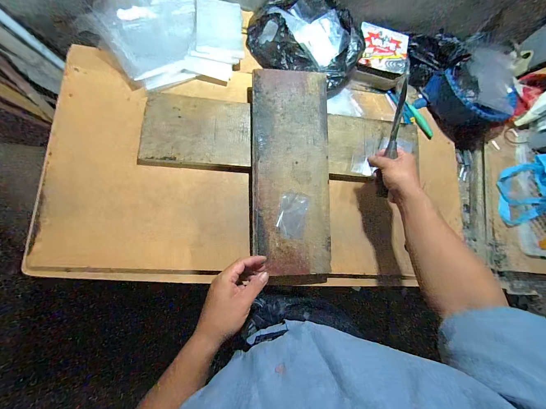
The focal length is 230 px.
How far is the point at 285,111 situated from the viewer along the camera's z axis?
1.827ft

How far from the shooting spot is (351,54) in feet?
1.921

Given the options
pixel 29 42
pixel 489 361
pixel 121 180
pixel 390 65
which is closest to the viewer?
pixel 489 361

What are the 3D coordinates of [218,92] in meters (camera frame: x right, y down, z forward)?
(-0.138, -0.285, 0.595)

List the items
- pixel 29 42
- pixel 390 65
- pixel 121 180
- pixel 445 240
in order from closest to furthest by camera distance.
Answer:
pixel 445 240
pixel 121 180
pixel 390 65
pixel 29 42

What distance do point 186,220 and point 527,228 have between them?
2.949 ft

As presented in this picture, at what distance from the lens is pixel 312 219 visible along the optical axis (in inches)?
21.50

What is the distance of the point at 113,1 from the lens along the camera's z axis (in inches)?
22.37

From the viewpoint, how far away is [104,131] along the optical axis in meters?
0.536

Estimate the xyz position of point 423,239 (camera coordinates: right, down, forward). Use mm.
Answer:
(262, 61, 405)

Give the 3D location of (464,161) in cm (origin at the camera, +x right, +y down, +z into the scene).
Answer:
(57.7, -12.9, 70.3)

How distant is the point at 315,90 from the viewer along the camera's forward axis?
0.573 meters

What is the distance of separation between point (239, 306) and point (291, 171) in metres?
0.319

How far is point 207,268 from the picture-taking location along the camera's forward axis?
532 mm

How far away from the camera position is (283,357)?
294 mm

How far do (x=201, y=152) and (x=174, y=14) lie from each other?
376 mm

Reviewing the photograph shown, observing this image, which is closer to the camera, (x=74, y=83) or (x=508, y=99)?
(x=74, y=83)

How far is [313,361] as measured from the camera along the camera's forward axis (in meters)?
0.280

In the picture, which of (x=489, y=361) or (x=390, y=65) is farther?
(x=390, y=65)

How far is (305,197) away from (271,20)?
457 mm

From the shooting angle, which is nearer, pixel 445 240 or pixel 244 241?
pixel 445 240

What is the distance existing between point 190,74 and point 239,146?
0.231 meters

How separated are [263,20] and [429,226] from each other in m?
0.624
